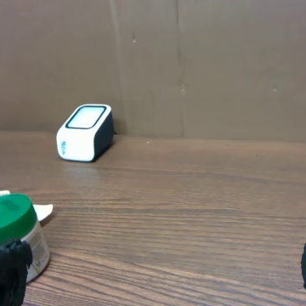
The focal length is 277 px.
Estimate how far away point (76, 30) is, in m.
0.62
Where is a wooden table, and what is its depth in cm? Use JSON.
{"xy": [242, 204], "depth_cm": 41.2}
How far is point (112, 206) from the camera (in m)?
0.43
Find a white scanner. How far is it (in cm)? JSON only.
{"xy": [85, 133], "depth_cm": 55.6}
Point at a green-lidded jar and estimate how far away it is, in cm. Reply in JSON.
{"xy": [2, 225], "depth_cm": 27.2}
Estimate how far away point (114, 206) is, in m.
0.43
